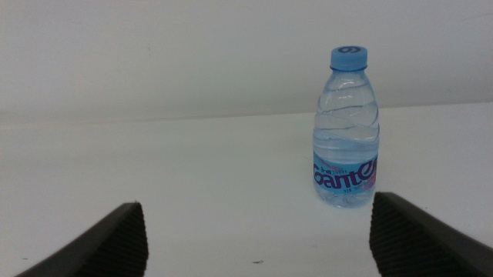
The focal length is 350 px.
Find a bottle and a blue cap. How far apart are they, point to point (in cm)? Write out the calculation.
Bottle: pixel (347, 130), depth ≈ 32.8 cm
Blue cap: pixel (350, 56), depth ≈ 30.4 cm
Offset in the image plane ≈ 6.4 cm
Depth offset = 32.8 - 30.4 = 2.4 cm
Straight-line distance = √(offset in the image plane² + depth offset²) = √(6.4² + 2.4²) = 6.8 cm
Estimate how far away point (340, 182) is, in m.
0.338
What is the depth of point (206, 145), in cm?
53.1
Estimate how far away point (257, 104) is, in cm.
65.9
